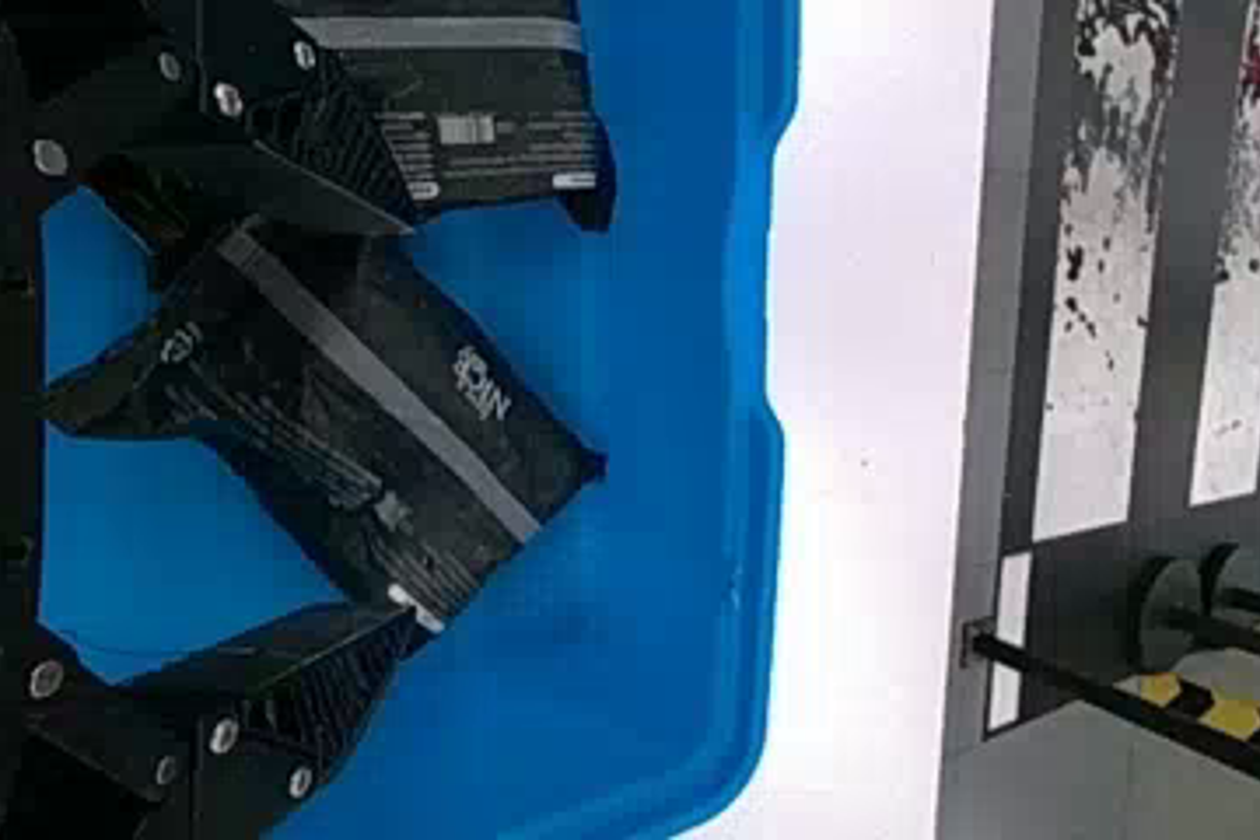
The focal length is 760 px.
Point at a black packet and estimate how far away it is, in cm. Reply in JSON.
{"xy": [306, 358], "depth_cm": 18.6}
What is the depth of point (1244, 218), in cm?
205.9
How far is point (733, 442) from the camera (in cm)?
21.8
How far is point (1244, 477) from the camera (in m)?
2.266
